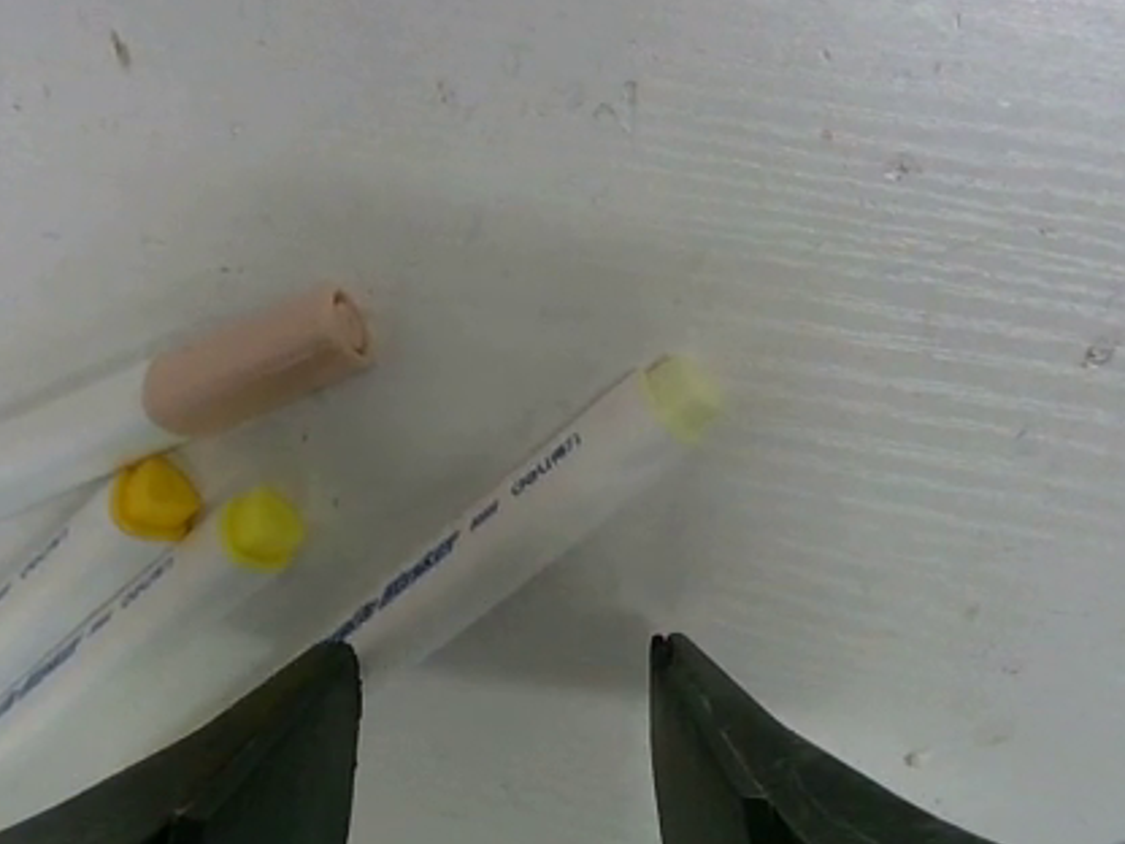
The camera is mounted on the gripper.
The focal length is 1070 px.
If the pink cap near (250, 366) were nudged toward the picture's centre line, which way would it travel, left or right?
right
In normalised coordinates running from -1 at the right edge to +1 at the left edge, is the pink cap near (250, 366)'s horizontal coordinate positive or negative?
positive
